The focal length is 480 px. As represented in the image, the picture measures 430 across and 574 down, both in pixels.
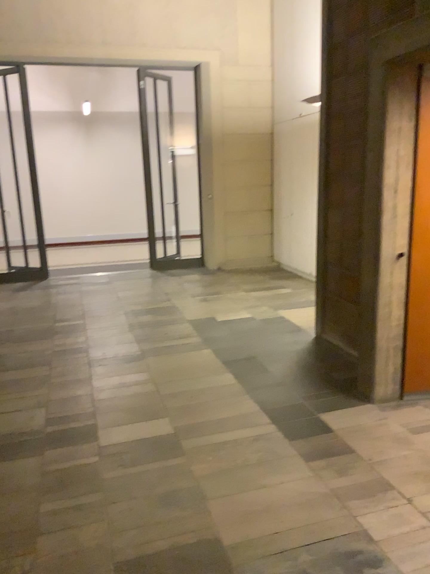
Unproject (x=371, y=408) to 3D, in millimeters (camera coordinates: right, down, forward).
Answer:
(1020, 823, 3076)

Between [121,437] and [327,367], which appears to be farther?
[327,367]

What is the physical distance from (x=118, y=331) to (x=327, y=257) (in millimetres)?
2106

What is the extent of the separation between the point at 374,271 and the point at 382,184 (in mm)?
534

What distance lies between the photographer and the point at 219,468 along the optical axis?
2.48 meters

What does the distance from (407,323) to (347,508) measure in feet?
4.63

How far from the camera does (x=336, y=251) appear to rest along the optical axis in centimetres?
402

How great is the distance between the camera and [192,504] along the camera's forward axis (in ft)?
7.27

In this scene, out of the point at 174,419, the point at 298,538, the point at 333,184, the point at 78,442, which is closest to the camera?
the point at 298,538

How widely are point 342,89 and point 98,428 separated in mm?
3028

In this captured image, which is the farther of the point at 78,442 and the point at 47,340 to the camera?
the point at 47,340

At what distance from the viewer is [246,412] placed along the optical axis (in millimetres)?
3070

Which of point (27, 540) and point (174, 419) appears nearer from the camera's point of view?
point (27, 540)

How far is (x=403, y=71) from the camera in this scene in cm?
277

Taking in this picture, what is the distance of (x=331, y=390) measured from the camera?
132 inches

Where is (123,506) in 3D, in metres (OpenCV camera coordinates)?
(-0.42, 1.05, 2.21)

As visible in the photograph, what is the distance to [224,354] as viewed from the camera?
13.3 feet

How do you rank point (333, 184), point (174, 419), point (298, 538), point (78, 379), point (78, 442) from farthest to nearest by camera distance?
point (333, 184) > point (78, 379) > point (174, 419) > point (78, 442) > point (298, 538)

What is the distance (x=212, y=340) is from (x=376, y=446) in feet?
6.53

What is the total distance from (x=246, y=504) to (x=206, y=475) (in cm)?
30

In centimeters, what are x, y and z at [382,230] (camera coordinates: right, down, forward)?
(104, -31, 292)

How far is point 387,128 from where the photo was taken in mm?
2807

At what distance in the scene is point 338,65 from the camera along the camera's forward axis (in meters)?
3.70
